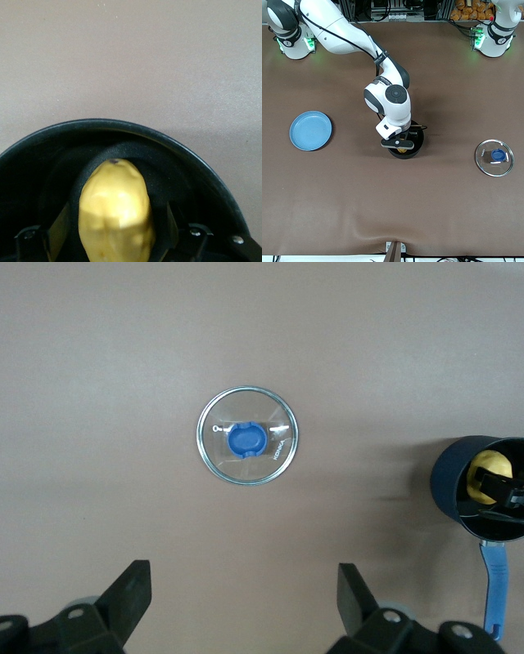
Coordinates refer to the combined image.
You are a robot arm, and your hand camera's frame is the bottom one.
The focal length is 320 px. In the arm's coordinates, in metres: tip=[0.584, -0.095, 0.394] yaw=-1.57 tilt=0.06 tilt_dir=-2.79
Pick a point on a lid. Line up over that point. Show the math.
Lid: at (248, 435)
Going straight down, the gripper lands at: (254, 464)
Offset right in the picture ≈ -0.008 m
Offset up in the picture ≈ 0.055 m
Picture right, in the arm's axes = (cos(yaw), sin(yaw)) = (cos(-1.57), sin(-1.57)) = (0.001, -1.000)
Picture up, in the arm's axes = (-sin(yaw), cos(yaw)) = (1.000, 0.001)
Move = offset right × picture right + offset up × picture up = -0.008 × (0.001, -1.000) + 0.055 × (1.000, 0.001) = (0.055, 0.008) m
Goal = tip + move = (0.584, -0.095) + (0.055, 0.008) = (0.639, -0.087) m
Distance to move = √(0.055² + 0.008²) = 0.056 m
Lined up before the move (within 0.02 m)? 0.056 ≥ 0.02, so no
